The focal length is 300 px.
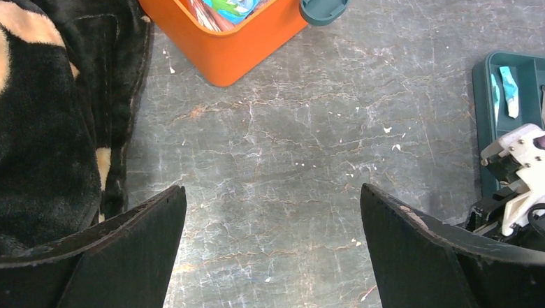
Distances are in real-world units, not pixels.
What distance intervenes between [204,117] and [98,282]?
10.97 inches

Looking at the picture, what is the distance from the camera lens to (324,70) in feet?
1.229

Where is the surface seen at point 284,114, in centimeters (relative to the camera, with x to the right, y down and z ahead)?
(1.4, -4.6, 35.7)

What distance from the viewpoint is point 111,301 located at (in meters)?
0.082

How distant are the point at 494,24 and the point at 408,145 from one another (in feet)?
0.779

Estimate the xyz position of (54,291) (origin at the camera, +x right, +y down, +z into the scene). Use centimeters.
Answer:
(-4.4, 2.8, 6.1)

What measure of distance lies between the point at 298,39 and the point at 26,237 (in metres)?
0.328

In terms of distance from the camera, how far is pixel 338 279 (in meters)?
0.335

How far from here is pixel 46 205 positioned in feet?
0.621

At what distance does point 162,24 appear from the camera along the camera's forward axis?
1.067ft

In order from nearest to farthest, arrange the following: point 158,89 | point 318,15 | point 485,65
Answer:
point 318,15 < point 158,89 < point 485,65

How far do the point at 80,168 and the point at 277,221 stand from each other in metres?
0.198

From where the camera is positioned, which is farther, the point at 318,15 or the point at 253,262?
the point at 253,262

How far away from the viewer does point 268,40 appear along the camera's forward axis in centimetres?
31.2

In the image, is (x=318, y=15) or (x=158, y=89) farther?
(x=158, y=89)

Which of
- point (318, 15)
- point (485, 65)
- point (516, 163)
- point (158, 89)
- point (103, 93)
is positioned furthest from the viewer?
point (485, 65)

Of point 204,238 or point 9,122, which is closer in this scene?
point 9,122

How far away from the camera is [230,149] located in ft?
1.120

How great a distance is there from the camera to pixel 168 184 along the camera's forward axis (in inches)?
12.80

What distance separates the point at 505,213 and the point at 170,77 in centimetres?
34.6

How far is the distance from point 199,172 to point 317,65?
19.3 cm

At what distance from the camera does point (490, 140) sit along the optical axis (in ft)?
1.196

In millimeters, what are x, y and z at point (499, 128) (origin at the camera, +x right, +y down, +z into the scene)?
(303, -34, 396)
